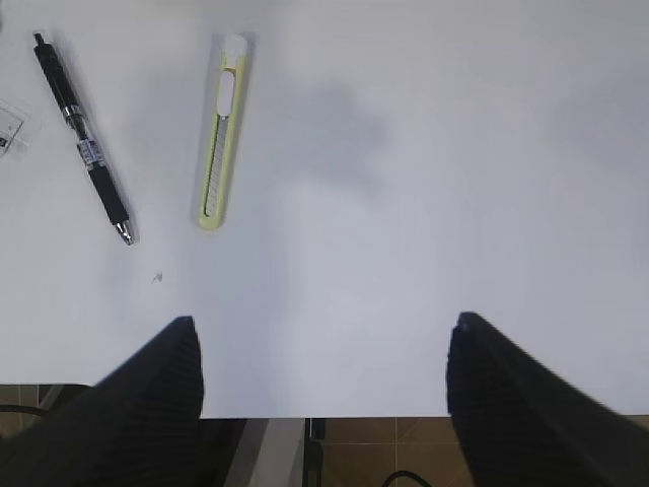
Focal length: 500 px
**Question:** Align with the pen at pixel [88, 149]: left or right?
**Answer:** left

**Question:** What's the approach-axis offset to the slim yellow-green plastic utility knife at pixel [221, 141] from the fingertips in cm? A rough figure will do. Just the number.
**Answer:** 22

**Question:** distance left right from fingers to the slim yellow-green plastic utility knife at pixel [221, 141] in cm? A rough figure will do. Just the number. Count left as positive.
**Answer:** 6

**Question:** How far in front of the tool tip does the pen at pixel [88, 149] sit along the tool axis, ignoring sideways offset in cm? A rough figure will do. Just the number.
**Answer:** 22

